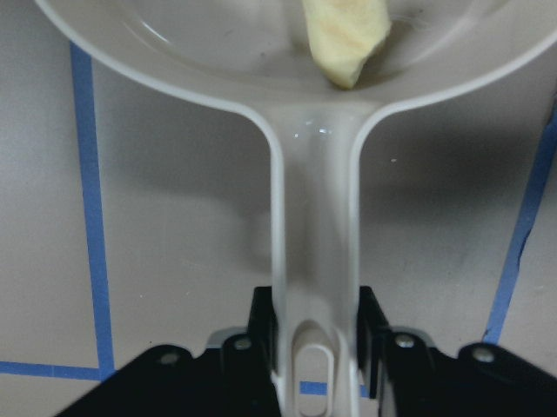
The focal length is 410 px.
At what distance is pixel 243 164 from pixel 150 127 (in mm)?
51

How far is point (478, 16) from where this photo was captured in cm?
18.3

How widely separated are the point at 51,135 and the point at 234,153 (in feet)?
0.307

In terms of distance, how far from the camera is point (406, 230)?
0.226 m

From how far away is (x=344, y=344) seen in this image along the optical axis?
0.145 meters

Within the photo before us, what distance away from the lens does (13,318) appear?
0.797ft

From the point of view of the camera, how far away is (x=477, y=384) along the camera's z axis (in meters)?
0.099

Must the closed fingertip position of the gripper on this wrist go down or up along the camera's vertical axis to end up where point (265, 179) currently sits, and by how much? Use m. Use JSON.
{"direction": "up", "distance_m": 0.054}

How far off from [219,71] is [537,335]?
242mm

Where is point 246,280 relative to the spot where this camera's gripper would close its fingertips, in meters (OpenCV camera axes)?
(-0.034, 0.003, 0.076)

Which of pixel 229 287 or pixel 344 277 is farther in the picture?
pixel 229 287

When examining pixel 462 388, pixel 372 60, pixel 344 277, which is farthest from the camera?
pixel 372 60

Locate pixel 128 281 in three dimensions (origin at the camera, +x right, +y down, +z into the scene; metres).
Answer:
(-0.091, 0.043, 0.235)

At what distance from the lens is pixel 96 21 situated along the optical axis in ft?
0.527

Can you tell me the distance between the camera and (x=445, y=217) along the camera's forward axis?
0.223 meters

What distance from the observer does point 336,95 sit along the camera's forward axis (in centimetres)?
18.4

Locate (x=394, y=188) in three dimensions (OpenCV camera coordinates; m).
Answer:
(0.058, -0.011, 0.217)

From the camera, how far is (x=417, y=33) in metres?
0.187

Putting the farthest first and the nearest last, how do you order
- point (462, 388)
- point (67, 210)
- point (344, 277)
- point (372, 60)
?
point (67, 210)
point (372, 60)
point (344, 277)
point (462, 388)

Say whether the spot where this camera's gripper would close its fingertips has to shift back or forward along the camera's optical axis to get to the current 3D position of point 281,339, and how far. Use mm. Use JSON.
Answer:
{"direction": "back", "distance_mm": 21}

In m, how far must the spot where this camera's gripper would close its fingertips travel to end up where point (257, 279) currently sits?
0.081

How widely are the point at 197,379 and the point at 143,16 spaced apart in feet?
0.519

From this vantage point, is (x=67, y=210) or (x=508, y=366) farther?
(x=67, y=210)

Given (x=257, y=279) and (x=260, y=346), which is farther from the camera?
(x=257, y=279)

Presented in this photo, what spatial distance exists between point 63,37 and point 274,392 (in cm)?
19.3

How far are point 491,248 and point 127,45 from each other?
21.2cm

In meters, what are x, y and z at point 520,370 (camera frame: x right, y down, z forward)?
(0.056, 0.039, 0.096)
